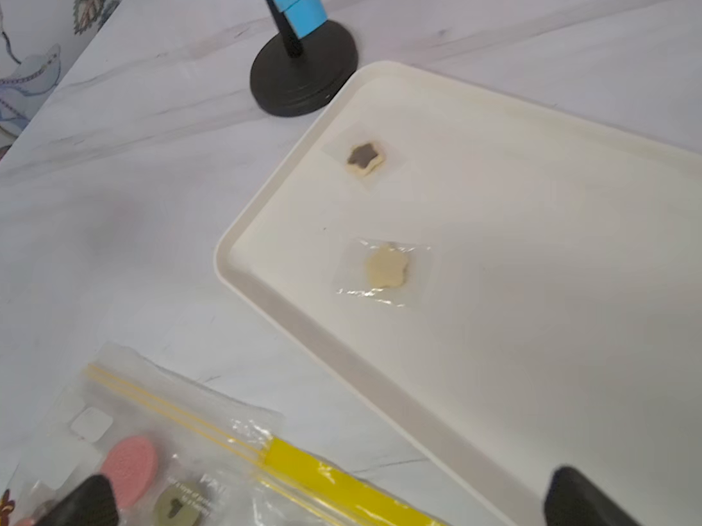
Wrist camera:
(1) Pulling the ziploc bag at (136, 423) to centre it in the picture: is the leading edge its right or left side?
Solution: right
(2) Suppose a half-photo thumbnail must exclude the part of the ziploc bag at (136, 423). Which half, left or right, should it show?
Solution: right
